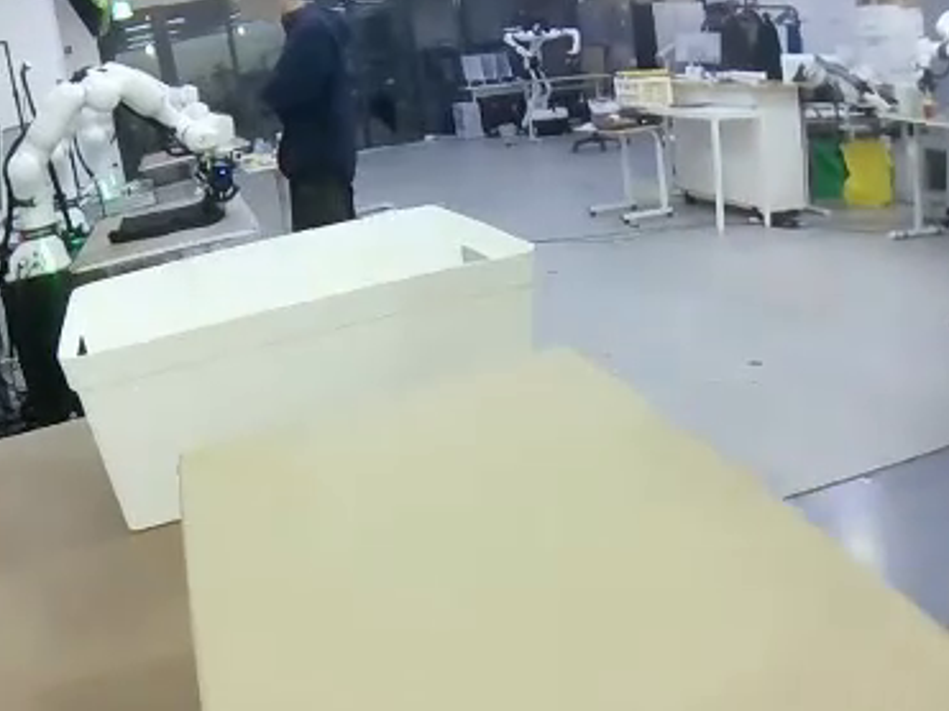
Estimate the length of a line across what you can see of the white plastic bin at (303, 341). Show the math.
Actual size: about 33.4 cm
Edges: (91, 418), (533, 249)
Apparent size = sqrt((533 - 91)^2 + (418 - 249)^2) = 473 px
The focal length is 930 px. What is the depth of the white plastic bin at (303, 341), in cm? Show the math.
Distance from the camera = focal length * actual size / apparent size = 930 * 33.4 / 473 = 65.7 cm
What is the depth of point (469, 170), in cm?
584.8
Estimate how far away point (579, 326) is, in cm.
384.8
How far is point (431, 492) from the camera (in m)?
0.389
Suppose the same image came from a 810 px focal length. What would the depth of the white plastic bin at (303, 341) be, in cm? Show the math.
Distance from the camera = focal length * actual size / apparent size = 810 * 33.4 / 473 = 57.2 cm
